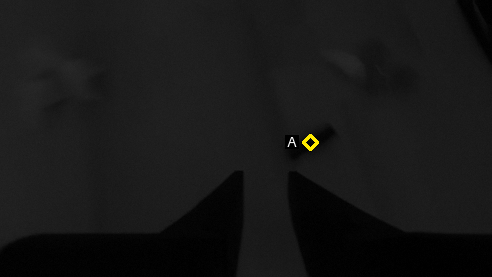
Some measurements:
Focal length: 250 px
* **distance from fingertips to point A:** 85 millimeters
